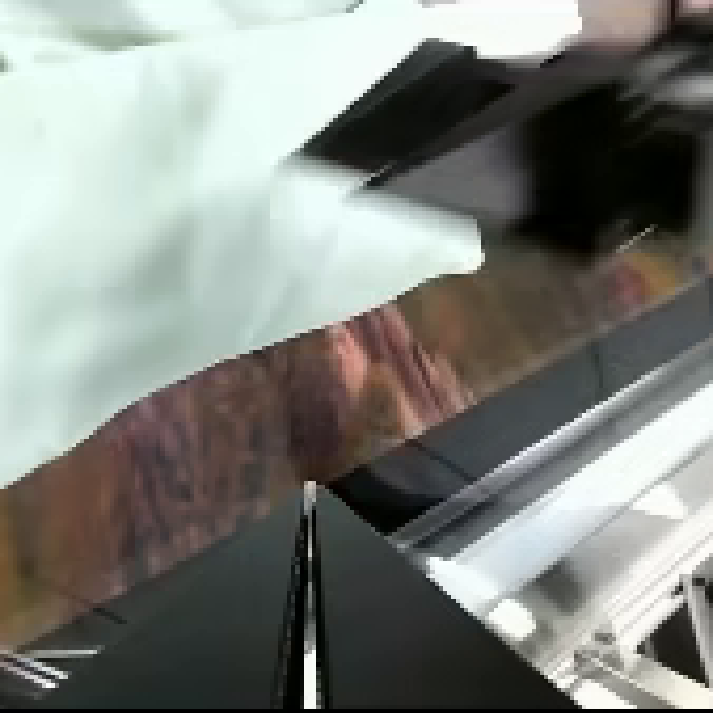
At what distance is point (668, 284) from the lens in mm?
698

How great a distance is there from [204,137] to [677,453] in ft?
1.390

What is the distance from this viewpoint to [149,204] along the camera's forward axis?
0.416 m

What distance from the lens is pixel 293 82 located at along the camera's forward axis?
470mm

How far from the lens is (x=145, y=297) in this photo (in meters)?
0.418

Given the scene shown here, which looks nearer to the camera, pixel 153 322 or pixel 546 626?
pixel 153 322

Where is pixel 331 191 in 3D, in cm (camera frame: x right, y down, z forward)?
(-1.2, -7.9, 48.9)

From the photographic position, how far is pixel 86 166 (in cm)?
39.6

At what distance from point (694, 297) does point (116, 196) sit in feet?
1.498

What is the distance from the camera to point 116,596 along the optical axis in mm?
418

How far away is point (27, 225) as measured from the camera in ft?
1.247

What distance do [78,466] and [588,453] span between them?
0.345m

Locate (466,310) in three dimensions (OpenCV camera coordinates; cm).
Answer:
(6.0, -2.6, 56.3)

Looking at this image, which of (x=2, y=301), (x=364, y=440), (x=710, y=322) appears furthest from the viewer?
(x=710, y=322)

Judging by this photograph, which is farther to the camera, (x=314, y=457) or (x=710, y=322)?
(x=710, y=322)

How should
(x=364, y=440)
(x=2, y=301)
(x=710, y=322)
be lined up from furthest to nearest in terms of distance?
(x=710, y=322) > (x=364, y=440) > (x=2, y=301)

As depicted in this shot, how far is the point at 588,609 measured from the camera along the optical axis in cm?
62.4

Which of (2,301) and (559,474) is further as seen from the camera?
(559,474)

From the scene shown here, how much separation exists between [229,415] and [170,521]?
0.055 meters

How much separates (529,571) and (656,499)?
0.137 meters

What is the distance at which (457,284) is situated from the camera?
560 mm

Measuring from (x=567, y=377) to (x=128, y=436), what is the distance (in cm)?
30.0

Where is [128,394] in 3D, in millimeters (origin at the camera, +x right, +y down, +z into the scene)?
(-95, 16, 417)
